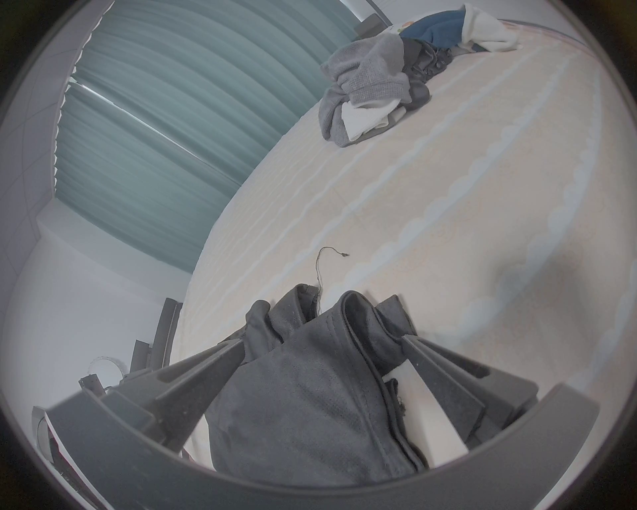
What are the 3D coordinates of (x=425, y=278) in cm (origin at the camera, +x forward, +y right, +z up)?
(10.6, 7.3, -1.6)

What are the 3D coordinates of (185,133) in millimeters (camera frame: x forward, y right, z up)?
(1004, -1088, 994)

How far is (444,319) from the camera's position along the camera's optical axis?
0.284ft

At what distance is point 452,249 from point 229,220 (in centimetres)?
87.0

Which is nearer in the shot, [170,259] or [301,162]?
[301,162]

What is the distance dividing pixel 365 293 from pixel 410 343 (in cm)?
5.9

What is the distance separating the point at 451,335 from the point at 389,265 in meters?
0.067

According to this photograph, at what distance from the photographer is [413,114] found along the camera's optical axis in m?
0.181

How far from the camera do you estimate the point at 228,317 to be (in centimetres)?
29.8

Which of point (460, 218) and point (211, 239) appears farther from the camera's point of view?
point (211, 239)

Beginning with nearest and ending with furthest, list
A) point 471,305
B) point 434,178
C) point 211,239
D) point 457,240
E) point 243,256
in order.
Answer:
point 471,305, point 457,240, point 434,178, point 243,256, point 211,239

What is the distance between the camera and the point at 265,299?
232 millimetres

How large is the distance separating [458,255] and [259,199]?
0.531 metres

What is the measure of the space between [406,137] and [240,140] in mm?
1478

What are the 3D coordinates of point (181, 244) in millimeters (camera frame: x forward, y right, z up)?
(1787, -1690, 134)

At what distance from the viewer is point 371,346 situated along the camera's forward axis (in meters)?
0.097

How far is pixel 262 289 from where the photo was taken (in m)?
0.249

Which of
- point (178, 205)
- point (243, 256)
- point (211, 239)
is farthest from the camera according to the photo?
point (178, 205)

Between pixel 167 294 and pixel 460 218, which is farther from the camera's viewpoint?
pixel 167 294

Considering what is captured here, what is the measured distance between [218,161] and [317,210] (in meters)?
1.529

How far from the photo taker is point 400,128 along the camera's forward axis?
189 millimetres

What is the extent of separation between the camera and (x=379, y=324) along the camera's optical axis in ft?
0.331

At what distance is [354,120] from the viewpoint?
22.0 centimetres
